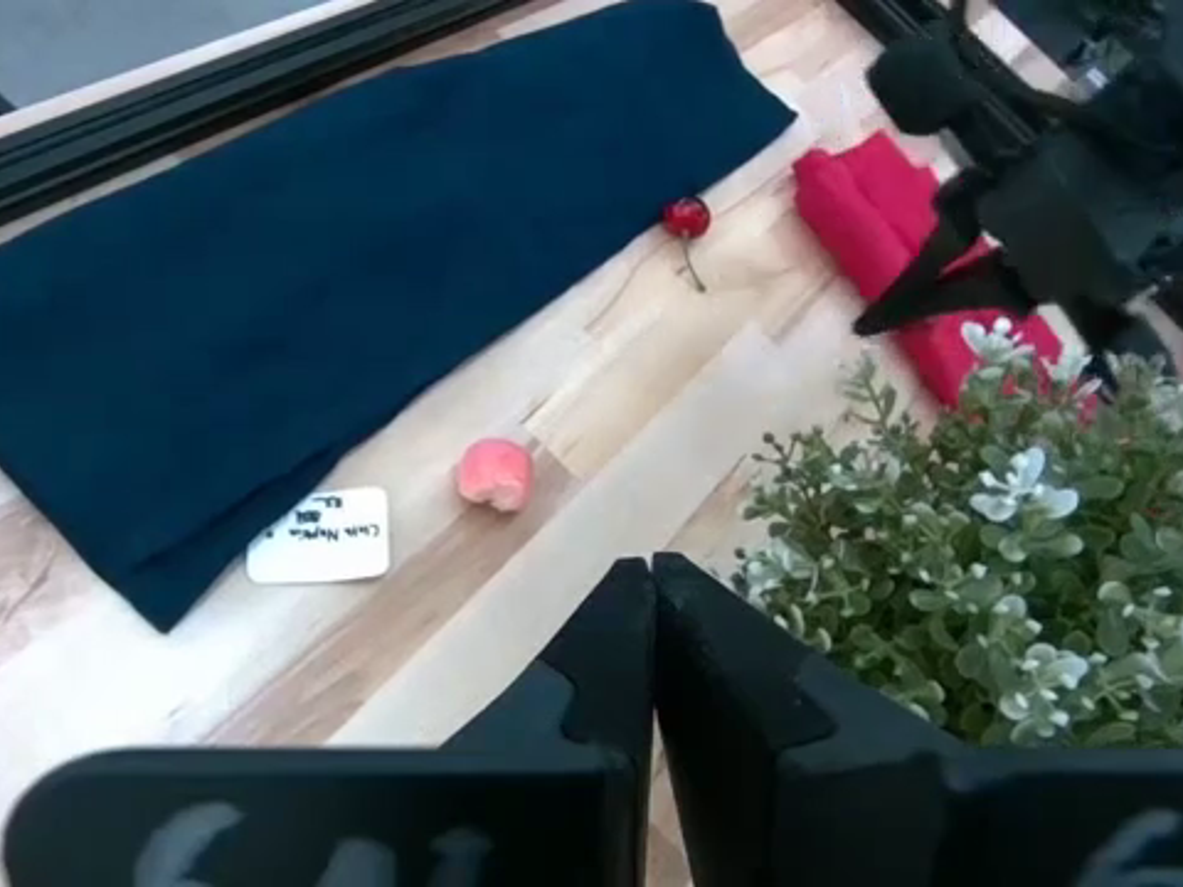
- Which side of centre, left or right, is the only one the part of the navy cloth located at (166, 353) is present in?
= left
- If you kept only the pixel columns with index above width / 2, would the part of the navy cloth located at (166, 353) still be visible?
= no
